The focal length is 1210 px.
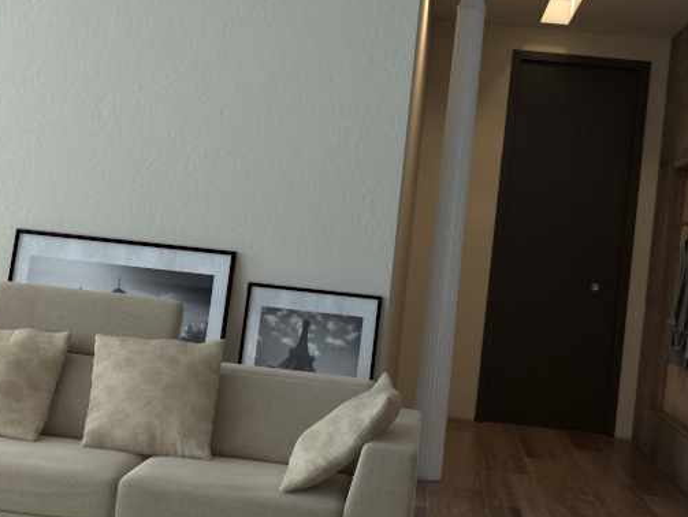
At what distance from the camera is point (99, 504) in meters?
4.13

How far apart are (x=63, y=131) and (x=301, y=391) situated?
244 centimetres

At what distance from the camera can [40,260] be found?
636 cm

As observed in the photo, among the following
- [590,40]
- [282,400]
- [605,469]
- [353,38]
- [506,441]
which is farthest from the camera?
[590,40]

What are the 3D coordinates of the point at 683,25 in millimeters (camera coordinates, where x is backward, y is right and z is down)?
(-8492, 2378, -1636)

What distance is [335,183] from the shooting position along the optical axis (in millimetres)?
6277

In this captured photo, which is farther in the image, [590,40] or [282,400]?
[590,40]

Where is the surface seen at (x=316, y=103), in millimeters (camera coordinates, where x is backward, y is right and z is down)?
(-6283, -142, -808)

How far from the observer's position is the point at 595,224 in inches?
360

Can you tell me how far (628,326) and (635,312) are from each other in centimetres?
11

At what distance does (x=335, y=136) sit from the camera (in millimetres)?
6277

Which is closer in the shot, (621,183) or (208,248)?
(208,248)

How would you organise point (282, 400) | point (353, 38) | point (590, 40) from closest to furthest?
point (282, 400) < point (353, 38) < point (590, 40)

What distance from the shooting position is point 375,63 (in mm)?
6257

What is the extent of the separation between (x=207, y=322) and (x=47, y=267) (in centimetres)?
90

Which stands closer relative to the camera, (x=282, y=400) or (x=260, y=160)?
(x=282, y=400)

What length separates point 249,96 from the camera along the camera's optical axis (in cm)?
631

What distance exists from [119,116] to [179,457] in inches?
96.5

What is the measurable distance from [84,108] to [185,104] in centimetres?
54

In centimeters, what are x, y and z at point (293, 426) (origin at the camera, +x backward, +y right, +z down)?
(-464, -19, 64)

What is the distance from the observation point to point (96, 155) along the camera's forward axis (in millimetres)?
6376

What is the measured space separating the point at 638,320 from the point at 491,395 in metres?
1.22

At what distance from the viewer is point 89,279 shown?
633cm
